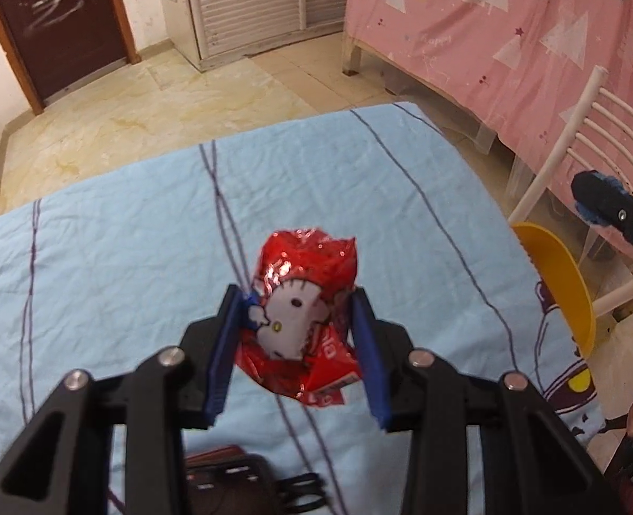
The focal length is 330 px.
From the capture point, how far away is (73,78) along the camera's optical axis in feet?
5.172

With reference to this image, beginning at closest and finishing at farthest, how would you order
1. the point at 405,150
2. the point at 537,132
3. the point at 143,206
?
the point at 143,206, the point at 405,150, the point at 537,132

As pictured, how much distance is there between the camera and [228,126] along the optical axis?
56.32 inches

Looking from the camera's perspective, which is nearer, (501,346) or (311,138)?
(501,346)

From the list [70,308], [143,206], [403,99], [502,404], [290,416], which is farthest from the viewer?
[403,99]

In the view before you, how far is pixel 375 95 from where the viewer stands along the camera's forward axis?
5.225ft

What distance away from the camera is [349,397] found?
0.195m

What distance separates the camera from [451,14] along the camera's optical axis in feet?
3.211

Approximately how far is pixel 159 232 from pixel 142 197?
0.153 feet

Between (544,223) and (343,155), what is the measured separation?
1.348 meters

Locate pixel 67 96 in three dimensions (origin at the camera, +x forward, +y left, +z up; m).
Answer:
(1.609, 1.782, 1.101)

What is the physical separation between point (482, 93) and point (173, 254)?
1.337 meters

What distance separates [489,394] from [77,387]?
4.13 inches

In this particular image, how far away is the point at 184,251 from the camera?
0.799 feet

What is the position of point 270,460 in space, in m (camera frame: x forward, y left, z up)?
(0.173, 0.026, -0.127)

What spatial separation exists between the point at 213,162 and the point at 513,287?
0.957 ft

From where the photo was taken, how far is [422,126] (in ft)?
1.068

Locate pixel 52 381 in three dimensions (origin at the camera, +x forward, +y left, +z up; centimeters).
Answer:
(17.8, 20.1, -10.5)

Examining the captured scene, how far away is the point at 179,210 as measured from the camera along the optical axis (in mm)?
261

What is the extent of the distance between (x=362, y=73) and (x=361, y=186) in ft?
5.771

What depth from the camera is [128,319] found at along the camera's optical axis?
21.3 centimetres

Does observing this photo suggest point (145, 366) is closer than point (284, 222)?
Yes

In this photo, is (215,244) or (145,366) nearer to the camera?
(145,366)
